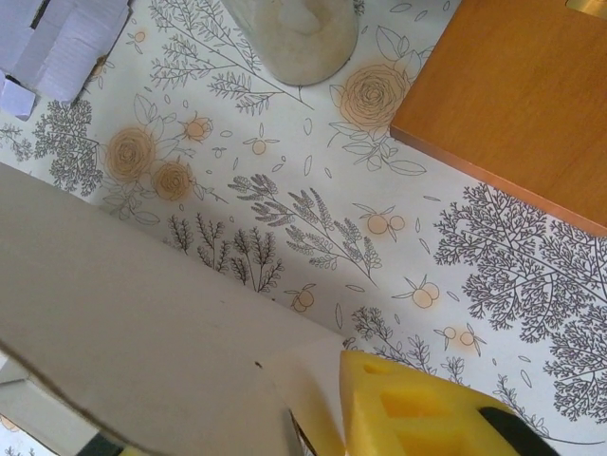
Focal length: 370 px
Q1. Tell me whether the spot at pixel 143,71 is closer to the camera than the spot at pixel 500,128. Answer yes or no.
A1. No.

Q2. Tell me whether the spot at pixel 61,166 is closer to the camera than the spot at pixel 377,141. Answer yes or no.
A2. No.

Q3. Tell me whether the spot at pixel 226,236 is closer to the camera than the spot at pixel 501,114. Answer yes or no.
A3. No.

